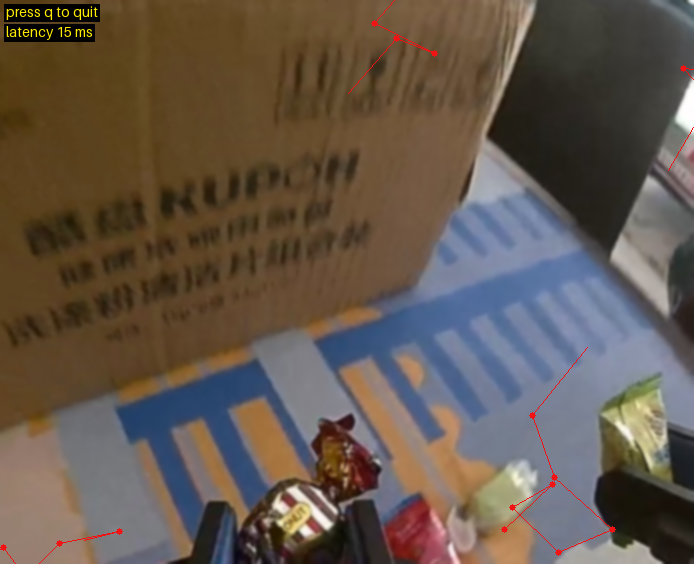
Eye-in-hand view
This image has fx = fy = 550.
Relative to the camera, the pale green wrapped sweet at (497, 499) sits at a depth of 0.19 m.
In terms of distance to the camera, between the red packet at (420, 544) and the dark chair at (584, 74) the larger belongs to the dark chair.
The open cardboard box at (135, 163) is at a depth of 0.13 m.
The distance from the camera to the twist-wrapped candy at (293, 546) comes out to 0.11 m.
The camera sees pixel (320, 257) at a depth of 0.20 m.
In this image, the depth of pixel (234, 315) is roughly 0.20 m.
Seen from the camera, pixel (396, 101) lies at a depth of 0.16 m.
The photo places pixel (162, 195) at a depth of 0.14 m.
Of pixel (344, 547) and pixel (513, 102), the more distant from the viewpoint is pixel (513, 102).
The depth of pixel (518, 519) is 0.19 m.
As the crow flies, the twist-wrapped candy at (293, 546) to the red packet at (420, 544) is 0.08 m.
